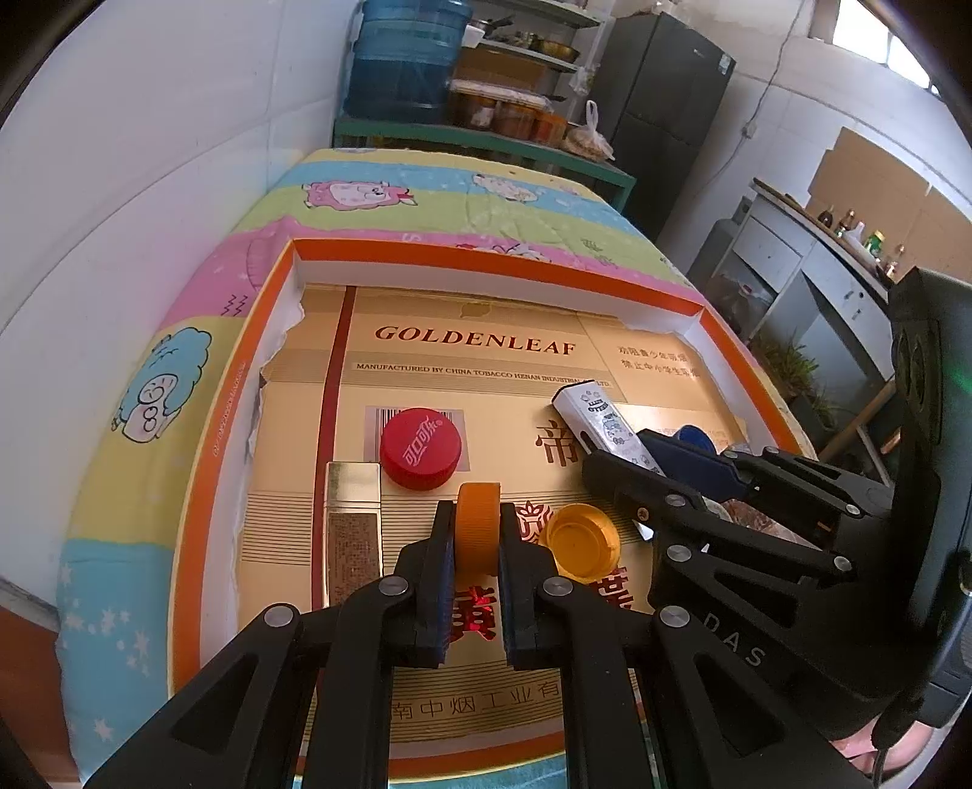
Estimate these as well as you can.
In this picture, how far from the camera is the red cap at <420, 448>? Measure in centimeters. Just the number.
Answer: 13.0
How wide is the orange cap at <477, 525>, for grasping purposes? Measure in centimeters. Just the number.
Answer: 1.3
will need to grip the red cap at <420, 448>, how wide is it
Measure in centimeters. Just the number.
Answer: 2.9
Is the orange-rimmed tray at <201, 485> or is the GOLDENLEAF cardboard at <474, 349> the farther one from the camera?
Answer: GOLDENLEAF cardboard
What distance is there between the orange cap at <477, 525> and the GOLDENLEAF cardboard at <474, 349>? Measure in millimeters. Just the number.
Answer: 112
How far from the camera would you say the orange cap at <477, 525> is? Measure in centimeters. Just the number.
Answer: 10.3
